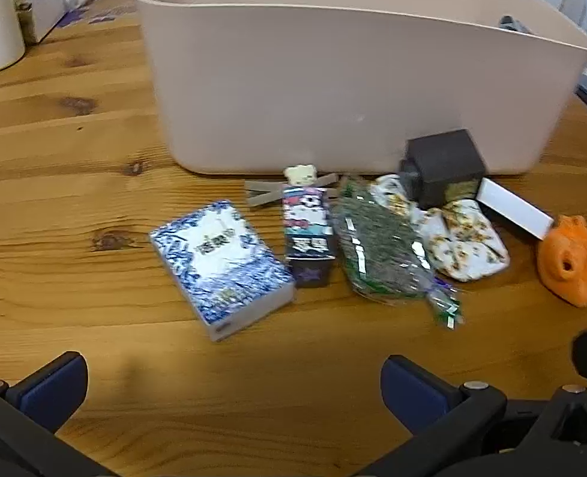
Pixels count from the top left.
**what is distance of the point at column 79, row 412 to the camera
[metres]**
0.176 m.

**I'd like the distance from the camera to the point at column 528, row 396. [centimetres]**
20.2 cm.

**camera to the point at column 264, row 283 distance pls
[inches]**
8.2 in.

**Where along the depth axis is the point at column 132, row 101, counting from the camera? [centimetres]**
34.7 cm.

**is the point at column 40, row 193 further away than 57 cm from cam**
No.

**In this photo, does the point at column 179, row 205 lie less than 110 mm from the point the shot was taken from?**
No.

